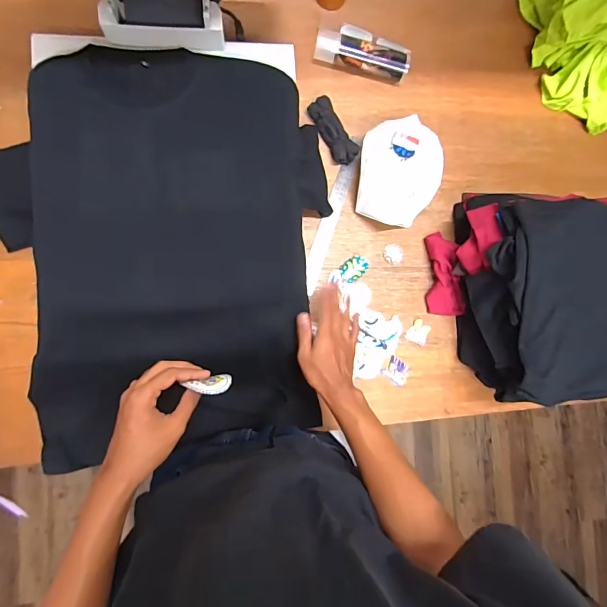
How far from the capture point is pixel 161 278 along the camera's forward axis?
65.8cm

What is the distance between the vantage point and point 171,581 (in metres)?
0.314

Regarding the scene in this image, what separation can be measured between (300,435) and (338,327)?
0.177 metres

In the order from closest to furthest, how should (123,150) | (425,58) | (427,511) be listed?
(427,511)
(123,150)
(425,58)

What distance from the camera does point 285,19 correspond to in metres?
0.751

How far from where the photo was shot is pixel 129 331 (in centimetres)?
64.9

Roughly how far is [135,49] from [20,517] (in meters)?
1.558

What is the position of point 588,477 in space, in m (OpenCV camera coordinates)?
(1.227, 0.751, 1.645)

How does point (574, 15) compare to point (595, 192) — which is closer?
point (574, 15)

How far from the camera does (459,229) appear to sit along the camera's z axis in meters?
0.747

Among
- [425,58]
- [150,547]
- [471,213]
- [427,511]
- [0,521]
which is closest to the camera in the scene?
[150,547]

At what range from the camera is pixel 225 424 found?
0.673 metres

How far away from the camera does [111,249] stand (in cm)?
61.7

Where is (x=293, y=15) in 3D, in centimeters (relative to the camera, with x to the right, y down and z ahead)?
(-2.0, -56.9, 75.4)

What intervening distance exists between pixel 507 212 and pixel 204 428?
63.1 centimetres

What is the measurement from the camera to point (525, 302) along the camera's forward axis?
1.960 ft

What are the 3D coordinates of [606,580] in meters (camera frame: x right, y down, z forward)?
(1.318, 1.204, 1.660)

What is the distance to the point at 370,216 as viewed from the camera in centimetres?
71.3

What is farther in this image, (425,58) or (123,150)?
(425,58)

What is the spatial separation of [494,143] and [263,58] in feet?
1.531

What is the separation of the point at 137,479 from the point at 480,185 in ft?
2.594

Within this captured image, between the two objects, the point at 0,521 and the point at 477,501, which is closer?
the point at 0,521

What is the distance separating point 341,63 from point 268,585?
81.2cm
